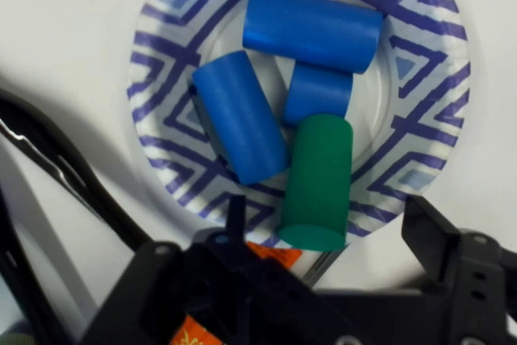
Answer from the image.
(1) The green cylinder seen at column 317, row 186 less wide than 0.54 inches?
Solution: no
(2) How far is it from the blue patterned dish seen at column 429, row 89 over to the green cylinder seen at column 317, row 186 in inches? Round it.
Solution: roughly 3 inches
